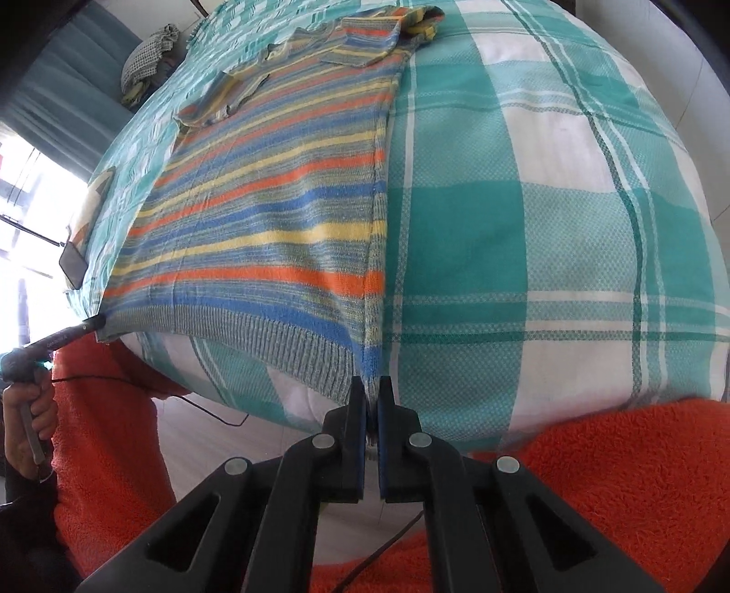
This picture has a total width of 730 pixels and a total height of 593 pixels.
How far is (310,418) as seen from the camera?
0.207 metres

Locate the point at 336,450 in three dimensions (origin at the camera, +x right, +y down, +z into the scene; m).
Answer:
(-0.010, 0.040, 0.075)

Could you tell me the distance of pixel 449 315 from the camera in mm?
148

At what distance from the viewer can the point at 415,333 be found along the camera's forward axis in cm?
15.4

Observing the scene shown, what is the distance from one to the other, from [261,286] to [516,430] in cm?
19.3

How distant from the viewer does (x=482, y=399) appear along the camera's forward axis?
147 mm

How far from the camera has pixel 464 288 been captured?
146 millimetres

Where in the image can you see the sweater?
(274, 215)

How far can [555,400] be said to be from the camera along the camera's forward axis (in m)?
0.124

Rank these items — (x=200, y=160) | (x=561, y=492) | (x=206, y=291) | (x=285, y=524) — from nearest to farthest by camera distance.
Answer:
(x=285, y=524) < (x=561, y=492) < (x=206, y=291) < (x=200, y=160)

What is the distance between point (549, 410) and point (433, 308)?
0.295ft

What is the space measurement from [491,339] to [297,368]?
121mm

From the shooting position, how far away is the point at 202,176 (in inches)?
9.94

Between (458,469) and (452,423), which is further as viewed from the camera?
(452,423)

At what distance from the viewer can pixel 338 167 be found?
0.180m

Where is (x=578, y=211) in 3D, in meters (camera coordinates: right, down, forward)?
(0.126, -0.061, 0.126)

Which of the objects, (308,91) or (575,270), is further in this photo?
(308,91)

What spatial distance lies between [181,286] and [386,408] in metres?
0.233
